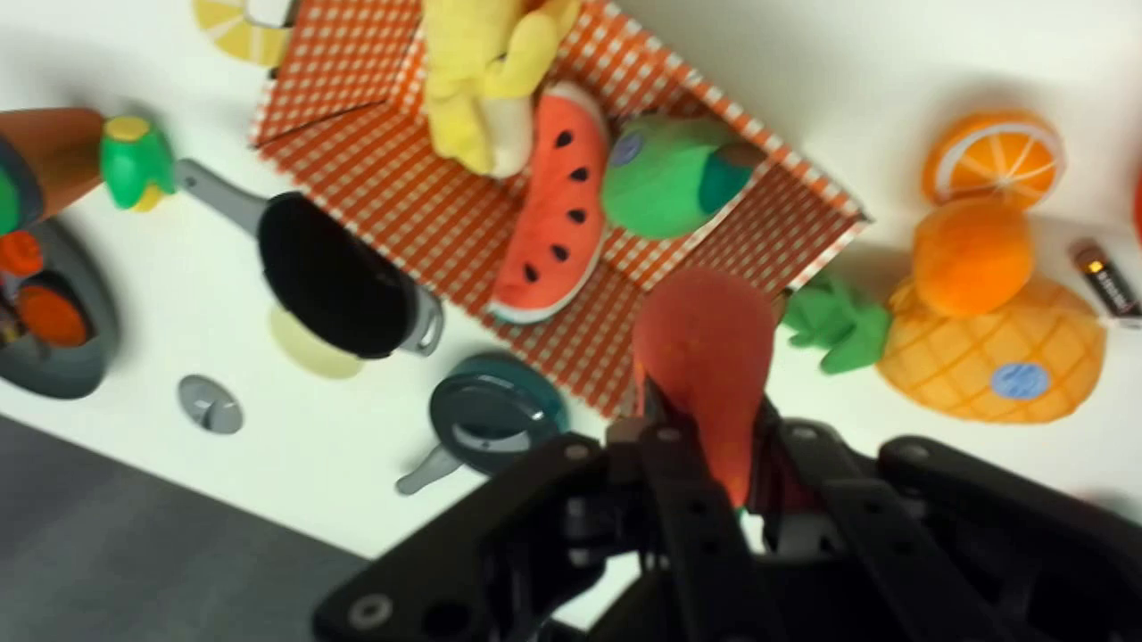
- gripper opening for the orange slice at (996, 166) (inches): 1.5
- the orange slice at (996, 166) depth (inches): 12.0
